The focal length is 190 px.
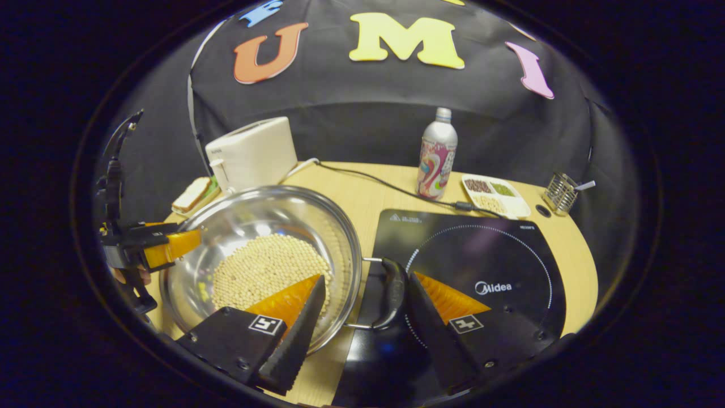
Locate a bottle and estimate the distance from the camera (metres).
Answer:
(437, 153), 0.290 metres

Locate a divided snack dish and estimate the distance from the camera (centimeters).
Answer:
(494,195), 33.8 centimeters

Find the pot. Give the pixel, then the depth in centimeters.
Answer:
[255, 209], 23.7 centimeters

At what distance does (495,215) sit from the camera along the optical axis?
27.4 cm

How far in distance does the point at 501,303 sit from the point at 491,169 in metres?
0.591

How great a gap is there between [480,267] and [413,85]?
558mm

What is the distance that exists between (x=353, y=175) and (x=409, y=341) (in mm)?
398

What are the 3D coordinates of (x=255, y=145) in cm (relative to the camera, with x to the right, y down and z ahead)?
(-22.0, -14.4, 29.9)

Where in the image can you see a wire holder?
(559,192)

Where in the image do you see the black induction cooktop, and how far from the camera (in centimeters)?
[481,266], 16.7 centimeters

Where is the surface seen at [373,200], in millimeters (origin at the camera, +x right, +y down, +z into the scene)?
(18, -18, 355)

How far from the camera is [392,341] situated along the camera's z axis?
4.46 inches

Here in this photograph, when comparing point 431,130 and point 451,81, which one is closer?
point 431,130

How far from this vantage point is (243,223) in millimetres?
230

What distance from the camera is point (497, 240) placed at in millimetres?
195

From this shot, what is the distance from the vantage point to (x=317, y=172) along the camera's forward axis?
0.460 metres

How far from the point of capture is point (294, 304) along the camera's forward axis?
0.303 ft

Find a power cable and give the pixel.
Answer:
[385, 184]

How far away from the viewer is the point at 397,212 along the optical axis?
0.254 metres

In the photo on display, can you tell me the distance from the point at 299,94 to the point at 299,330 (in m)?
0.663

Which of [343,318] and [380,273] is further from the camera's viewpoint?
[380,273]

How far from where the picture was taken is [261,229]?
0.237 meters

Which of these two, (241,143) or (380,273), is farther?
(241,143)
